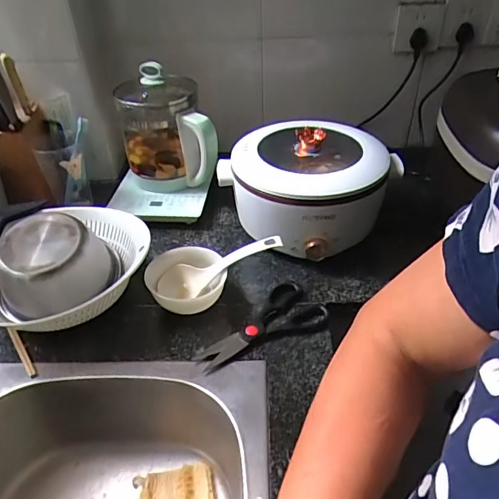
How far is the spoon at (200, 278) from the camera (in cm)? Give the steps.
Edge pixels: (157, 283), (282, 246)
True size across the view: about 19.4 cm
Size in pixels = sqrt((282 - 157)^2 + (283 - 246)^2) = 130 px
Focal length: about 450 px
Depth = focal length * true size / size in pixels = 450 * 19.4 / 130 = 67.2 cm
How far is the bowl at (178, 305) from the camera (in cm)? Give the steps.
Edge pixels: (143, 279), (226, 279)
True size across the view: about 12.5 cm
Size in pixels = 226 - 143 = 83 px
Depth = focal length * true size / size in pixels = 450 * 12.5 / 83 = 67.8 cm
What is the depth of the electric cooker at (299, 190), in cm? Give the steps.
Edge pixels: (216, 174), (404, 174)
True size across the view: about 33.1 cm
Size in pixels = 404 - 216 = 188 px
Depth = focal length * true size / size in pixels = 450 * 33.1 / 188 = 79.2 cm
